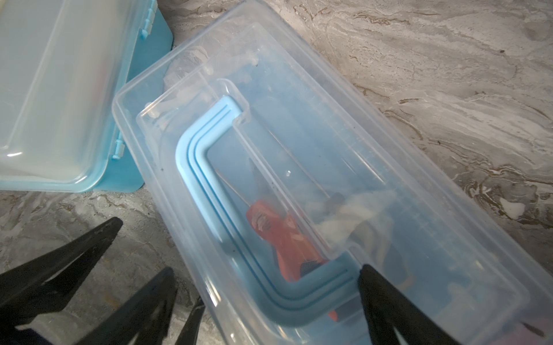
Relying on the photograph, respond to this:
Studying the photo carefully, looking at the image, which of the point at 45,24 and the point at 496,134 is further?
the point at 496,134

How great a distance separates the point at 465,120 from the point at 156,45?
15.76 inches

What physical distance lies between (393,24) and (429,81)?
0.088 m

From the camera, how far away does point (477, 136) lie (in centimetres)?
21.4

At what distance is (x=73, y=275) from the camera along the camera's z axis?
0.488 ft

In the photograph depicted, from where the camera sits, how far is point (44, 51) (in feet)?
0.544

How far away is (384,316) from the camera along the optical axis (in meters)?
0.079

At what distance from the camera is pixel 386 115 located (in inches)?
9.05

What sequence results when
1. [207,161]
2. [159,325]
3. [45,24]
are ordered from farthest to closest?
[45,24] > [207,161] > [159,325]

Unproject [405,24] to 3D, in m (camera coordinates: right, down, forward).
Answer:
(0.182, -0.180, 0.256)

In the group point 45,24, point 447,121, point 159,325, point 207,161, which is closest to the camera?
point 159,325

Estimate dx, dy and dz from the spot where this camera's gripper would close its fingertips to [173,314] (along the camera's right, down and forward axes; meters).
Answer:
(-0.101, 0.092, 0.109)

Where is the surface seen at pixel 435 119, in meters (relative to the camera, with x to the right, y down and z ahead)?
(0.193, -0.054, 0.223)

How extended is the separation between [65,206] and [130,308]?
0.931ft

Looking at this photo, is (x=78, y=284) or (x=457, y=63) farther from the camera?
(x=457, y=63)

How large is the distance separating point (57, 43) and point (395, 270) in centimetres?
37.2

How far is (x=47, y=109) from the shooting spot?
0.164 metres

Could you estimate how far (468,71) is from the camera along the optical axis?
232 millimetres

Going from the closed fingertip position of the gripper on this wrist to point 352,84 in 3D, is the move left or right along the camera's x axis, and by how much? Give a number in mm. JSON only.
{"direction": "right", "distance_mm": 105}

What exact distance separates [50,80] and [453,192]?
1.301 ft

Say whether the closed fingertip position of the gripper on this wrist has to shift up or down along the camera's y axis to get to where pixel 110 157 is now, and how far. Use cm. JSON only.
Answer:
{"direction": "up", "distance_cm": 6.3}

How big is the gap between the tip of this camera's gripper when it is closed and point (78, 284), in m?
0.168

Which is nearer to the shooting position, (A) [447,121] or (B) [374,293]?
(B) [374,293]

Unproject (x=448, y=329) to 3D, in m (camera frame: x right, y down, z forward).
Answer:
(0.164, 0.136, 0.176)

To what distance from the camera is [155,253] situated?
0.730 ft

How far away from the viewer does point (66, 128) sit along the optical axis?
172 mm

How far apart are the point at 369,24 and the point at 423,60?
84 mm
